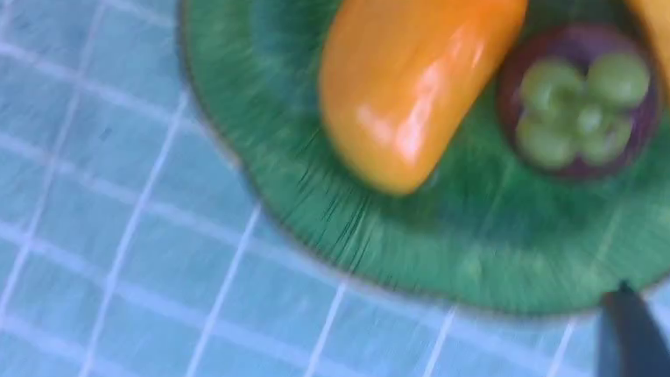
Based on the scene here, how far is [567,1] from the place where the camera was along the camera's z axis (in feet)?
1.047

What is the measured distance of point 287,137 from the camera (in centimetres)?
33.9

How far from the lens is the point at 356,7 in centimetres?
29.6

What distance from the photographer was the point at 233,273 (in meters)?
0.370

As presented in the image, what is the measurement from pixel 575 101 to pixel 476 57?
39 mm

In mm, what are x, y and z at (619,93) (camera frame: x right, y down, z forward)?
(98, -33, 266)

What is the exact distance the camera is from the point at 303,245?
326 millimetres

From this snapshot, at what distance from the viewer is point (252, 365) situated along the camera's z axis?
1.211ft

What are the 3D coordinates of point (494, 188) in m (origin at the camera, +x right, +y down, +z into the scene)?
(0.066, 0.000, 0.325)

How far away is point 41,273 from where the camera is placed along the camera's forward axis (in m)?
0.392

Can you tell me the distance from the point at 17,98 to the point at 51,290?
9.2 centimetres

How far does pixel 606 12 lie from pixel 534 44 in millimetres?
54

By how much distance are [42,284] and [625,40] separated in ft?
0.934

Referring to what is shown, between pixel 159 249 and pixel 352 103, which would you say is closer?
pixel 352 103

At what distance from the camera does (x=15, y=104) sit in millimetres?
393

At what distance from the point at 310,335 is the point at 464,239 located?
0.299 ft

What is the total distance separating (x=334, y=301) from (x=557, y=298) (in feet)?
0.347

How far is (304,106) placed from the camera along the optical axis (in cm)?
34.5

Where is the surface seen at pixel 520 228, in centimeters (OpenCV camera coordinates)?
(7.4, 1.6, 31.3)

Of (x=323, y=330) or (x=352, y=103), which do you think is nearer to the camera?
(x=352, y=103)
